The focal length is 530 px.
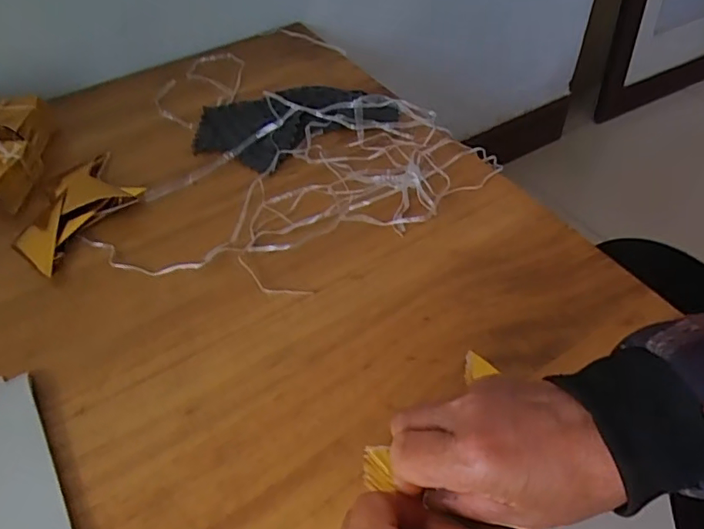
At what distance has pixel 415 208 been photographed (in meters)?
0.490

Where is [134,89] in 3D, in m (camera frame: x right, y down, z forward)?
(-0.260, -0.208, 0.637)

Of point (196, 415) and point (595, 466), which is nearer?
point (595, 466)

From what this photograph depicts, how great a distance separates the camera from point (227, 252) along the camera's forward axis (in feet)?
1.483

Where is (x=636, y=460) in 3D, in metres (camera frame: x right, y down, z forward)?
(0.126, 0.087, 0.236)

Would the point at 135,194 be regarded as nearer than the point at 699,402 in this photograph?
No

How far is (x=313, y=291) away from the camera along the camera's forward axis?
0.429 meters

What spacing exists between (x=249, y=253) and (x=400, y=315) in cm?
14.1

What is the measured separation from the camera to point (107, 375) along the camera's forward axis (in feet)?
1.282

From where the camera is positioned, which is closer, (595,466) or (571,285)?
(595,466)

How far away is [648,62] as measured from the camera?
4.279 feet

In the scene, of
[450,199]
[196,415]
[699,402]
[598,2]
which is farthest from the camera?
[598,2]

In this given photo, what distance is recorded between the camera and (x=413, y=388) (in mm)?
369

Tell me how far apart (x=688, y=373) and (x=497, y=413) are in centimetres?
8.5

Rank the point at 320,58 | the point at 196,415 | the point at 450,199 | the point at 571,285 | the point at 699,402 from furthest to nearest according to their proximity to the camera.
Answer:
the point at 320,58 → the point at 450,199 → the point at 571,285 → the point at 196,415 → the point at 699,402

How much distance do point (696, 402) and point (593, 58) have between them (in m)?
1.419

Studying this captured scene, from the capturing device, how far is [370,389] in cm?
37.1

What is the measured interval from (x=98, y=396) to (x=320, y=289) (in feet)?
0.587

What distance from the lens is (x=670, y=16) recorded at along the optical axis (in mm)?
1252

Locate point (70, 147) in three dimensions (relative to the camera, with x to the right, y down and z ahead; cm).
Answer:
(-30.6, -12.7, 58.0)

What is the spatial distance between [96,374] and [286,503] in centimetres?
17.5

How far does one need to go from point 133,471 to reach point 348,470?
0.453 feet

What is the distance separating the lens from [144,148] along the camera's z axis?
1.890 feet
